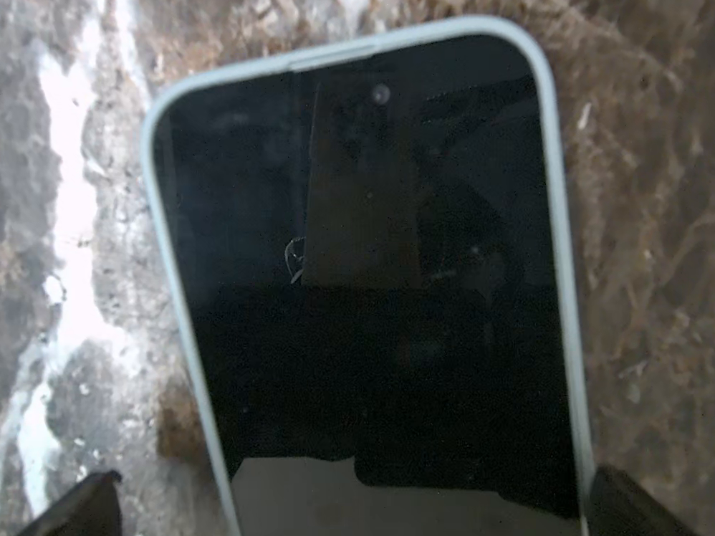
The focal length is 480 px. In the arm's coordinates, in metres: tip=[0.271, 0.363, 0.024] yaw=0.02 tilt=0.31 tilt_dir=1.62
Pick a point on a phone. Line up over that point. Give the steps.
Phone: pixel (354, 173)
Spot straight below the gripper: (347, 468)
Offset right in the picture ≈ 0.001 m
Offset up in the picture ≈ 0.059 m
Picture right, in the arm's axes = (cos(yaw), sin(yaw)) = (cos(0.02), sin(0.02)) = (1.000, 0.020)
Picture up, in the arm's axes = (-sin(yaw), cos(yaw)) = (-0.020, 1.000)
Move = offset right × picture right + offset up × picture up = 0.001 × (1.000, 0.020) + 0.059 × (-0.020, 1.000) = (0.000, 0.059) m
Goal = tip + move = (0.271, 0.363) + (0.000, 0.059) = (0.271, 0.422) m
Distance to move = √(0.000² + 0.059²) = 0.059 m
Lined up to begin with (within 0.02 m)? 0.059 ≥ 0.02, so no
